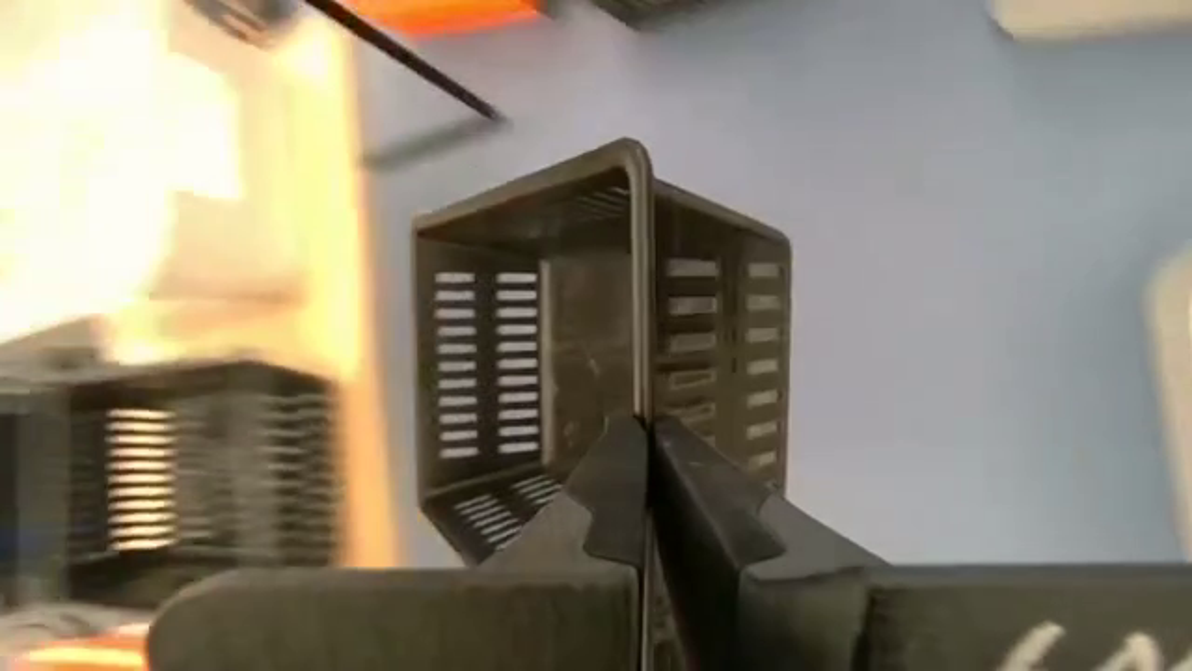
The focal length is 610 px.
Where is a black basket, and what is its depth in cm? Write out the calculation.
Location: (606, 286)
Opposite edges: (420, 383), (789, 291)
Apparent size = √((789 − 420)² + (383 − 291)²) = 380 px
Real size ≈ 11.3 cm
Distance = focal length × real size / apparent size = 610 × 11.3 / 380 = 18.1 cm
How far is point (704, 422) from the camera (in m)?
0.131
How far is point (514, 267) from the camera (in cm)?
20.0
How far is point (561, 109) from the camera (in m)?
0.423
